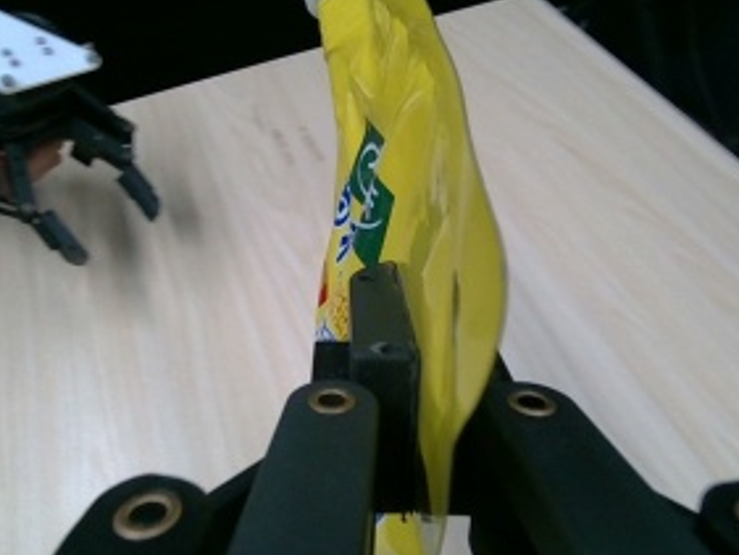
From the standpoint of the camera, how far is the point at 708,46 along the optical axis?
1.26 m

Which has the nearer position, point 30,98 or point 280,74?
point 30,98

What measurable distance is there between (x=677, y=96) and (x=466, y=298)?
1534 mm

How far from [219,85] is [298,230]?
21.1 cm

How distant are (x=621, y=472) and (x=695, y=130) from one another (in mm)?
523

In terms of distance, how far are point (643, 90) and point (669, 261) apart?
0.649 ft

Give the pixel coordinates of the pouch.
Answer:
(416, 214)

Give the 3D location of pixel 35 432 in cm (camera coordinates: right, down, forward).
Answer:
(-21.3, 9.9, 35.5)

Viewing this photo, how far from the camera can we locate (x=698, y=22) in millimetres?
1257

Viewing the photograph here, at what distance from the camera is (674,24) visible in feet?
4.24

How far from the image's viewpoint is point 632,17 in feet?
4.37

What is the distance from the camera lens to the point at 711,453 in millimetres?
338

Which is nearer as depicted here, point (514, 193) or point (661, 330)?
point (661, 330)

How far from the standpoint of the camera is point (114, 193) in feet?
1.56

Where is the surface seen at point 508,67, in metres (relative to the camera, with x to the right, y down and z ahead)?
(0.135, -0.205, 0.557)

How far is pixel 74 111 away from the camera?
1.251 ft

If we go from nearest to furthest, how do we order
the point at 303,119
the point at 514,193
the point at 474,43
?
the point at 514,193, the point at 303,119, the point at 474,43

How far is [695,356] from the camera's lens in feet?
1.23
